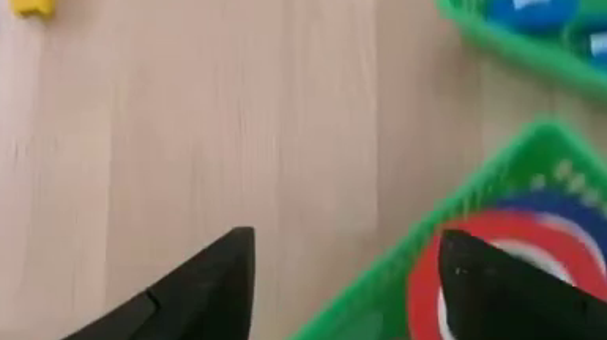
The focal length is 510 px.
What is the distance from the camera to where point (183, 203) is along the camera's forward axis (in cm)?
25.9

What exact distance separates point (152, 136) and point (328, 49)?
0.101 metres

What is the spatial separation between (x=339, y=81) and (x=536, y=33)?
90mm

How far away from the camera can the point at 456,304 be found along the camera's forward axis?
0.097 meters

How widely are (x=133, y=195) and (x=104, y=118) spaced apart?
0.045 meters

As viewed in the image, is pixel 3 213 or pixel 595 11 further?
pixel 3 213

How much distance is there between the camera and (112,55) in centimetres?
27.6

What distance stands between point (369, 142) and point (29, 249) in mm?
190

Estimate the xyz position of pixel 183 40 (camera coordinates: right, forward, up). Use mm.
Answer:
(-63, 268, 68)

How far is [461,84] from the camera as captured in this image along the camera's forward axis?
0.780 feet

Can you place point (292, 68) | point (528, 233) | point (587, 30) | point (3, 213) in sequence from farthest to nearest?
point (3, 213), point (292, 68), point (587, 30), point (528, 233)

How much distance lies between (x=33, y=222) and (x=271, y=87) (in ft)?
0.486

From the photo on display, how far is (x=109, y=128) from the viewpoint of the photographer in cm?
27.2

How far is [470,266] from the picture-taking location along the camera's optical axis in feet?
0.293

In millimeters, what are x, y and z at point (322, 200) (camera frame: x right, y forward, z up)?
(9, 245, -15)

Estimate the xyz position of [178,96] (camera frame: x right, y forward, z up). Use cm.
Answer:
(-6.5, 26.6, 3.8)

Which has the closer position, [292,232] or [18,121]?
[292,232]

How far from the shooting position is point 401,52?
245 mm

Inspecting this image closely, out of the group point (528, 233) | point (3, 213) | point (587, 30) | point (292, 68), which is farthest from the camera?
point (3, 213)

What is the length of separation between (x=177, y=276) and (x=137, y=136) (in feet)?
0.660

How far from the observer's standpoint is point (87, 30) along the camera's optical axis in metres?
0.280

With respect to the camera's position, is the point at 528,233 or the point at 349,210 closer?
the point at 528,233

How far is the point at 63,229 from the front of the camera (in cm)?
27.1
